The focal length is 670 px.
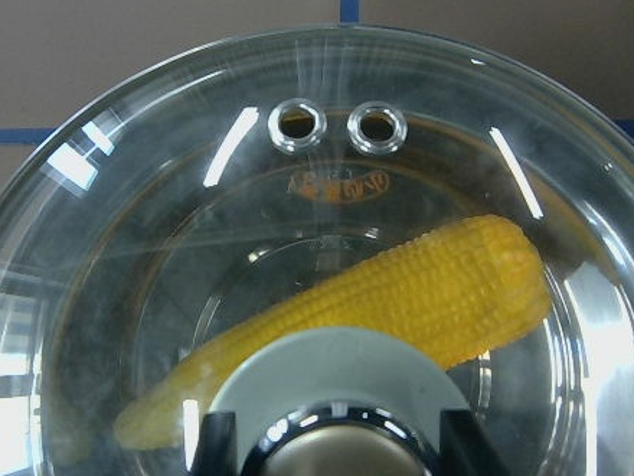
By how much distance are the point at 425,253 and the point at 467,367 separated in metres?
0.063

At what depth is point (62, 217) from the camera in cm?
21.6

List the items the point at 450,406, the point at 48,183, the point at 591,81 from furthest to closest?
the point at 591,81
the point at 48,183
the point at 450,406

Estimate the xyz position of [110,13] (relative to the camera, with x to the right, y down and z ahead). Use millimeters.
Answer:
(-110, -120, 345)

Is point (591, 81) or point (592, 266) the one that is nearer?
point (592, 266)

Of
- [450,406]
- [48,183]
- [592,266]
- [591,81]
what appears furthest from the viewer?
[591,81]

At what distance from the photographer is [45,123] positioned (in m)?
0.345

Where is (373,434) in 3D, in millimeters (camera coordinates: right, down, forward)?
(12, 40, 139)

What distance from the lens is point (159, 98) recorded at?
0.212m

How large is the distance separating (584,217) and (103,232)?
0.162 metres

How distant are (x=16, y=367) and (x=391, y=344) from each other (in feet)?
0.424

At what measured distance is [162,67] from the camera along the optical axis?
0.678 ft

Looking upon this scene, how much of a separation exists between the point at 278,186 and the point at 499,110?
0.267 feet

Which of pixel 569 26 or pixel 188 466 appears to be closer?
pixel 188 466

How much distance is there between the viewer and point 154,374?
0.823 ft

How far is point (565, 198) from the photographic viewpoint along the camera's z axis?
8.84 inches

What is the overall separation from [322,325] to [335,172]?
57 millimetres

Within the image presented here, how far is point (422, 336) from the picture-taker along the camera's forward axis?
24.6 centimetres

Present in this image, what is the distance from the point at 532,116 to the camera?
8.38 inches

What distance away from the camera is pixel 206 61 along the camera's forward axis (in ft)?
0.688

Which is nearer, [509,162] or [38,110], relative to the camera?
[509,162]

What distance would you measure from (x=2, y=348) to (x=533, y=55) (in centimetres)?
28.0

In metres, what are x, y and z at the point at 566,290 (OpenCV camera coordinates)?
(0.088, 0.018, 0.241)
